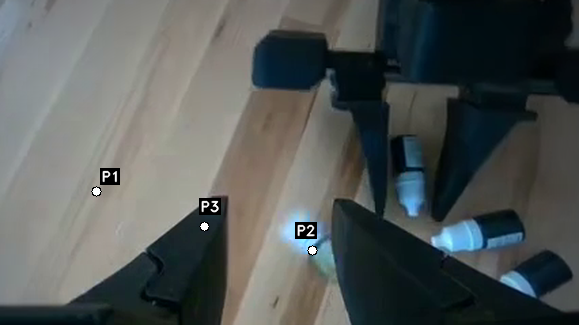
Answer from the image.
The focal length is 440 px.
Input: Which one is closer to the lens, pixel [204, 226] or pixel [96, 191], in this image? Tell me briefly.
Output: Should be pixel [204, 226].
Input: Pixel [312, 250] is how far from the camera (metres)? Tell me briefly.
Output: Close to 0.275 m.
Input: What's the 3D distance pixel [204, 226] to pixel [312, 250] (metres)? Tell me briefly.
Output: Around 0.195 m.
